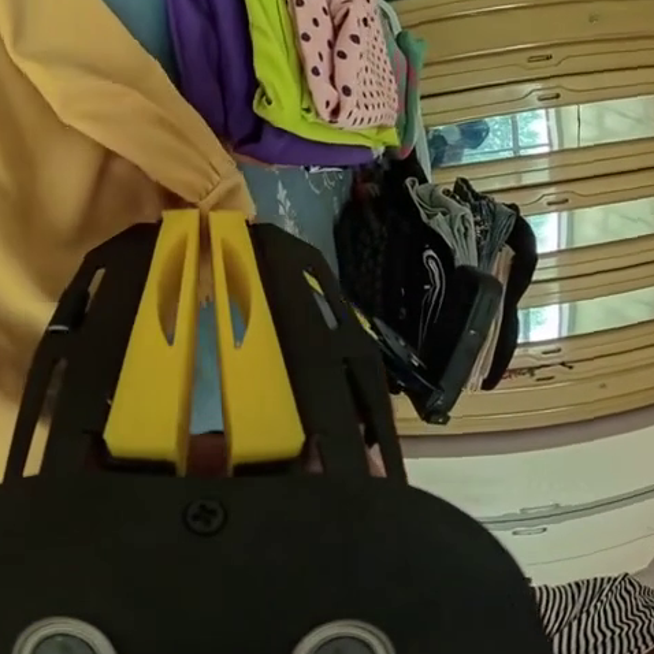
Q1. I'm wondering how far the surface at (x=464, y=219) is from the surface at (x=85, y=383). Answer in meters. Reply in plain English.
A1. Measured point to point, the surface at (x=85, y=383) and the surface at (x=464, y=219) are 0.697 m apart.

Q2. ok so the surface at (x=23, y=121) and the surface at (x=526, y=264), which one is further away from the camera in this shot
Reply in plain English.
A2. Ranking the surface at (x=23, y=121) and the surface at (x=526, y=264) by depth, the farther comes out as the surface at (x=526, y=264).

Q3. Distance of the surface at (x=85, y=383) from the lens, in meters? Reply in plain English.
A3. The surface at (x=85, y=383) lies at roughly 0.065 m from the camera.

